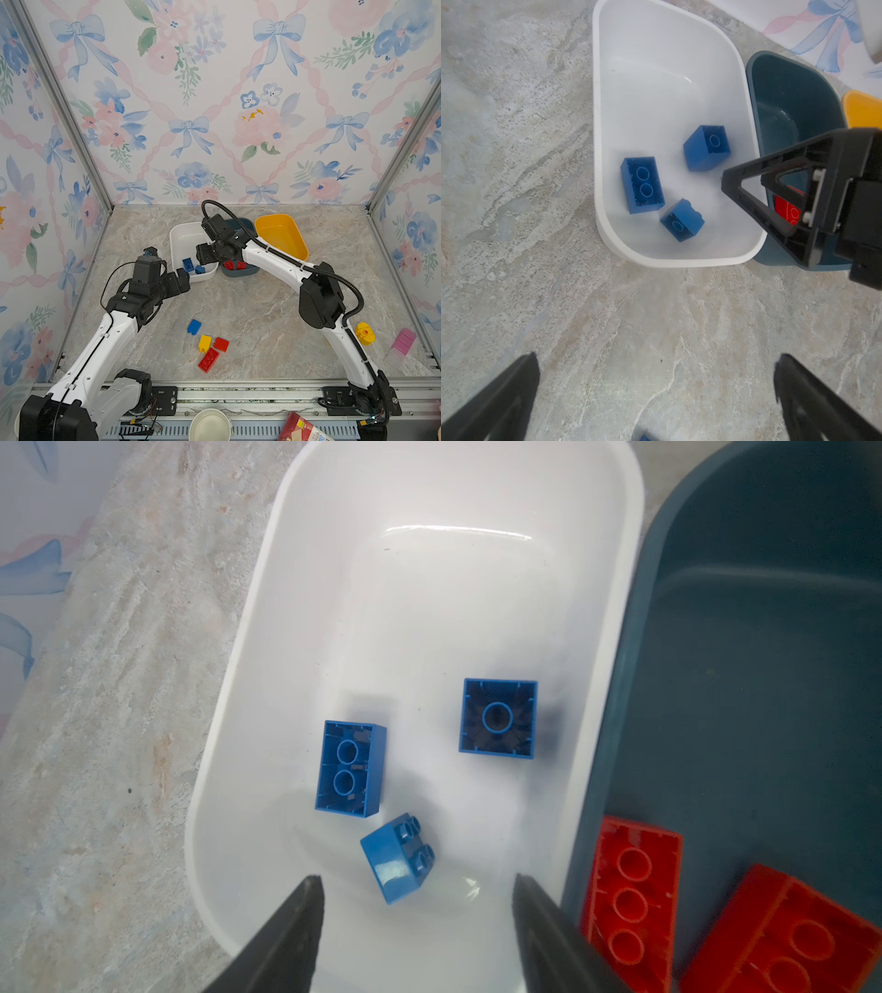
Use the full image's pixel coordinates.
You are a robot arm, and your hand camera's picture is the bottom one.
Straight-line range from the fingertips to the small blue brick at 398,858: 2.3 inches.
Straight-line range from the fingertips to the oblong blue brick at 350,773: 3.8 inches.
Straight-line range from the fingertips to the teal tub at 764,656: 7.5 inches.
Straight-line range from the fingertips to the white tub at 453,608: 5.9 inches.
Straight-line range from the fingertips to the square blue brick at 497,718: 3.0 inches.
